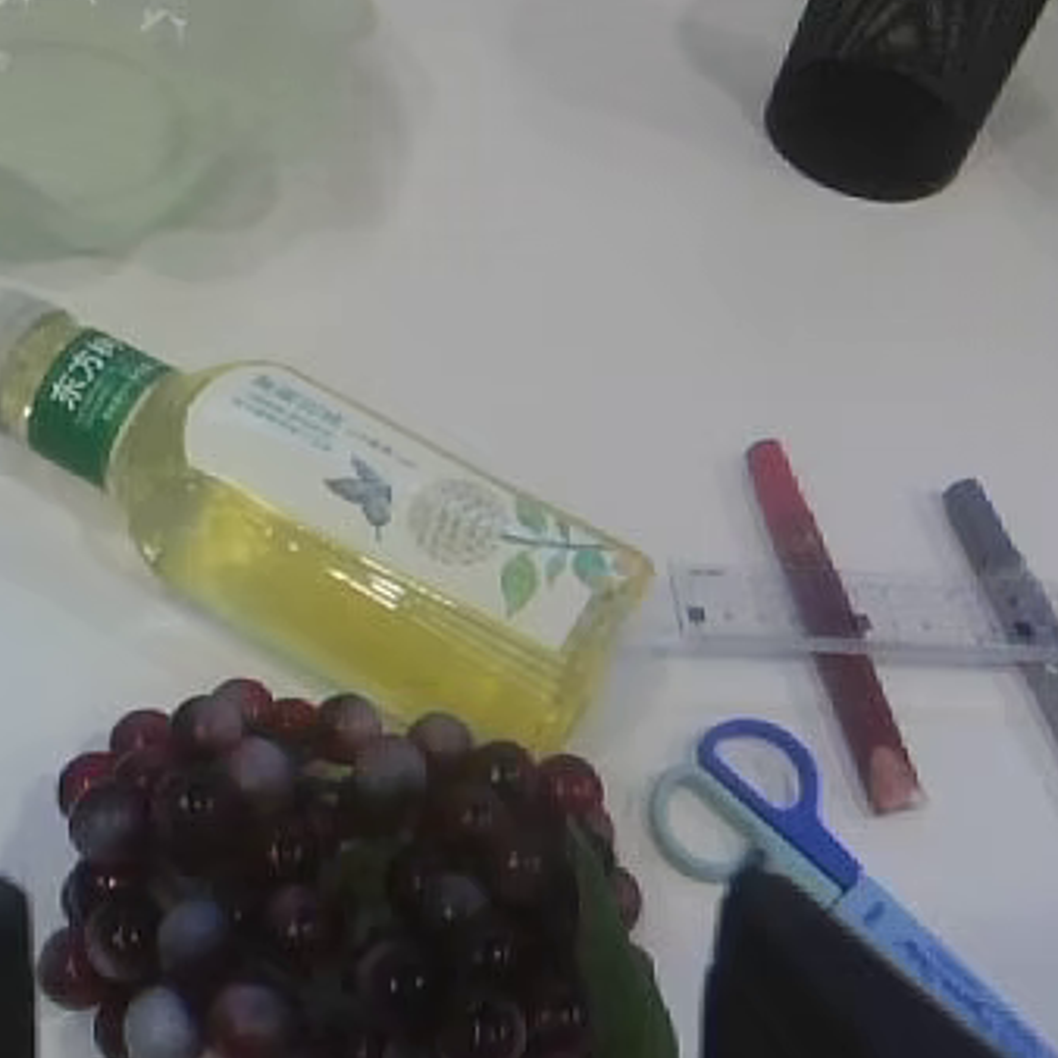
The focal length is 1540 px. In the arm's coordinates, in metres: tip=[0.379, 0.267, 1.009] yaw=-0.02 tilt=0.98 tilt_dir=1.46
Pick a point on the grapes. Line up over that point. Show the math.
Grapes: at (342, 940)
Spot straight below the gripper: below the picture
Error right in the picture: about 0.028 m
Error up in the picture: about 0.087 m
Picture right, in the arm's axes = (cos(yaw), sin(yaw)) = (cos(-0.02), sin(-0.02)) = (1.000, -0.020)
Picture up, in the arm's axes = (-sin(yaw), cos(yaw)) = (0.020, 1.000)
Move = error right * picture right + error up * picture up = 0.028 * (1.000, -0.020) + 0.087 * (0.020, 1.000) = (0.030, 0.086) m
Target = tip + move = (0.379, 0.267) + (0.030, 0.086) = (0.409, 0.353) m
Length of the move = sqrt(0.030^2 + 0.086^2) = 0.091 m
Lined up before the move (within 0.02 m)? 0.091 >= 0.02, so no
